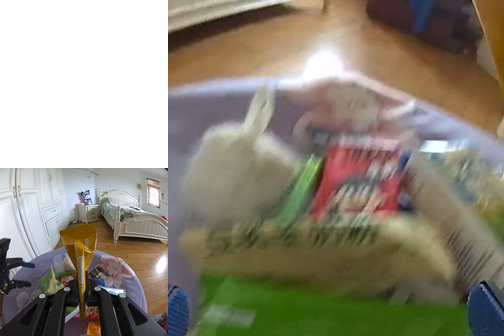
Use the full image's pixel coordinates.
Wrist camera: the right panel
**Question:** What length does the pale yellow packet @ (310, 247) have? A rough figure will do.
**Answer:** 5 inches

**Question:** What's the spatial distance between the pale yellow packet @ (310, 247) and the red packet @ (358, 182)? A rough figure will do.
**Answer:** 3 inches

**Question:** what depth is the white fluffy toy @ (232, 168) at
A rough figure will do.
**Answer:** 8 inches

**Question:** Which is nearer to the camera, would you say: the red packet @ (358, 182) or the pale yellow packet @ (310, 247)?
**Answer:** the pale yellow packet

